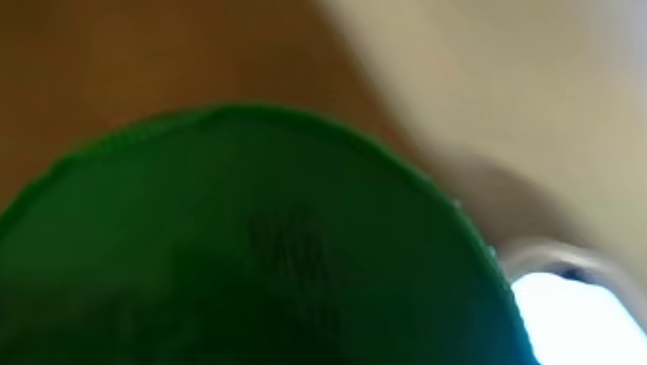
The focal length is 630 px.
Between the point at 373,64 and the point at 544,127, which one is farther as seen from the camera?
the point at 373,64

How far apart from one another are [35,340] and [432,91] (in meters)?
0.31

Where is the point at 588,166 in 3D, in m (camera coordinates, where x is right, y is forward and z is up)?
(0.113, 0.293, 0.008)

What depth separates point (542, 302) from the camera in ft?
0.83

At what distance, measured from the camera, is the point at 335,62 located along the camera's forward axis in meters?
0.36

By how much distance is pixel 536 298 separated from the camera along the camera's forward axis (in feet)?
0.83

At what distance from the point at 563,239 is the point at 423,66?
11.0cm

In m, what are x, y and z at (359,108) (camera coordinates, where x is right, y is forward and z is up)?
(0.019, 0.358, 0.042)

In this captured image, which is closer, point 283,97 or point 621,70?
point 621,70

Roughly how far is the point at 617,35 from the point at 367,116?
135mm

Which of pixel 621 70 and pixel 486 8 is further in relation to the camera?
pixel 486 8

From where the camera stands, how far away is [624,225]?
0.29m

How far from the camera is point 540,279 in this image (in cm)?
25.5

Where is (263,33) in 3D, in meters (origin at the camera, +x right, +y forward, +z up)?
(-0.035, 0.355, 0.086)

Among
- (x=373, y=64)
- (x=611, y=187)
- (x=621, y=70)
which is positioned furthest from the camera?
(x=373, y=64)

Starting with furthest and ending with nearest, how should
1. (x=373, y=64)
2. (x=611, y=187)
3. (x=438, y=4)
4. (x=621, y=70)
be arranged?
(x=373, y=64)
(x=438, y=4)
(x=611, y=187)
(x=621, y=70)

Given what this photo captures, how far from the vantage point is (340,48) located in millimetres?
371

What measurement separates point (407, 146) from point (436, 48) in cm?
5.7

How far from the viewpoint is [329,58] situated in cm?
36.5

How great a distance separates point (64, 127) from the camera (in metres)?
0.29

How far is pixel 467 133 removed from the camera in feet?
1.12

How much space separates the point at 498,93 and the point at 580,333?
116 millimetres
